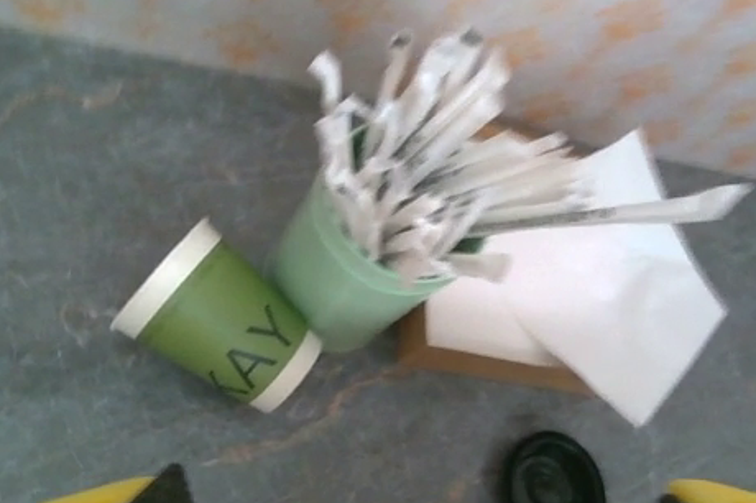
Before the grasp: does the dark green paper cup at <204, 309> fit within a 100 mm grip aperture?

yes

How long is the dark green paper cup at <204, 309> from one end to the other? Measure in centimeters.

11.1 cm

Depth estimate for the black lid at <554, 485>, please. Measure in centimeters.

51.7 cm

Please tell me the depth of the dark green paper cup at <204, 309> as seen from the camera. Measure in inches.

15.0 in

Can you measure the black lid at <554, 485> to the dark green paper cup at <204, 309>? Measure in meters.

0.312 m

